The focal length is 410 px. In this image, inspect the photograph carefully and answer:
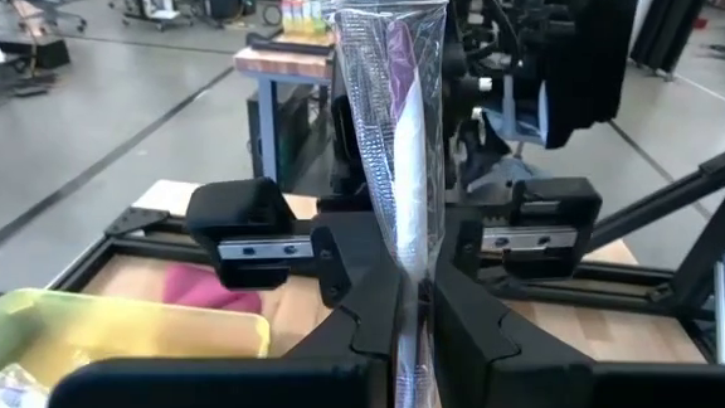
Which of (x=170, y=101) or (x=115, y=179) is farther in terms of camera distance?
(x=170, y=101)

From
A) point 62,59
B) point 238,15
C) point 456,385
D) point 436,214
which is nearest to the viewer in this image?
point 456,385

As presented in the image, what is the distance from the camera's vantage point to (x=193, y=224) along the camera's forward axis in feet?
0.613

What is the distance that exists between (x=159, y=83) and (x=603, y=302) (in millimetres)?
3828

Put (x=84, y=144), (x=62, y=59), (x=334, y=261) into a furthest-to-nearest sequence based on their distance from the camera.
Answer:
1. (x=62, y=59)
2. (x=84, y=144)
3. (x=334, y=261)

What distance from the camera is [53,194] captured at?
2125 millimetres

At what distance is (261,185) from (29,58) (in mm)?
4423

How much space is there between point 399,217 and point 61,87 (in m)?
4.144

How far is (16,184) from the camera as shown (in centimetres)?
217.9

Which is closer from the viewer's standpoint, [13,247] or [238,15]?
[13,247]

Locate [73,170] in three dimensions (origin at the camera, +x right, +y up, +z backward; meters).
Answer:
(-1.622, 0.187, -2.321)

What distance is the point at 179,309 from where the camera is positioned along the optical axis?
39.2 centimetres

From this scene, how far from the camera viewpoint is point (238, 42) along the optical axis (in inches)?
188.18

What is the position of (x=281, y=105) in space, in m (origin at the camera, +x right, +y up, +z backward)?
(-0.343, 0.419, -1.747)

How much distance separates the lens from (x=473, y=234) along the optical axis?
0.581 ft

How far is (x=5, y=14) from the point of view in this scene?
3.993 meters

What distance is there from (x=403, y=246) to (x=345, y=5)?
0.063m

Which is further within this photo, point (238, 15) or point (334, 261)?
point (238, 15)

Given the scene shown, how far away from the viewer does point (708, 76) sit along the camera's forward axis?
14.451 feet

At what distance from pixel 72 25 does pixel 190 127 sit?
310.5cm

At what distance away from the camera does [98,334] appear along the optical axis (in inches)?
15.83

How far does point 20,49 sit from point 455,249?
4580mm

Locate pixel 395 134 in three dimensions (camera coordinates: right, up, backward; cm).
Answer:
(0.8, 1.8, -10.3)
